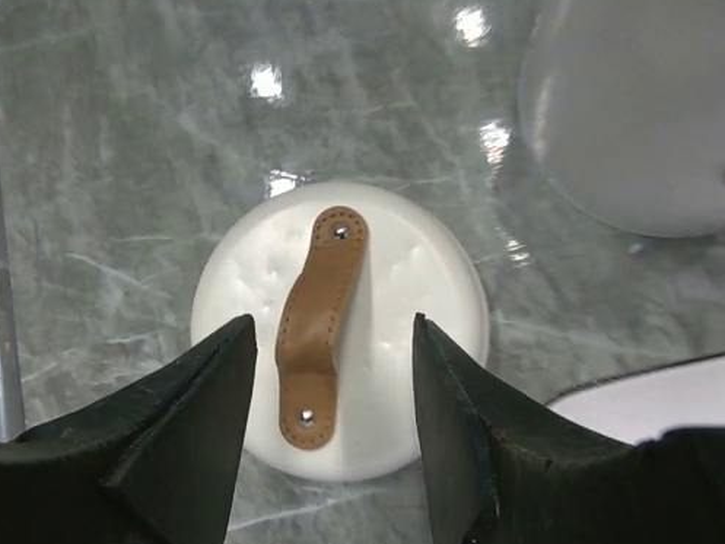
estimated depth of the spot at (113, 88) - 249 mm.
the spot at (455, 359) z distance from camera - 111 mm.
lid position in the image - (435, 292)
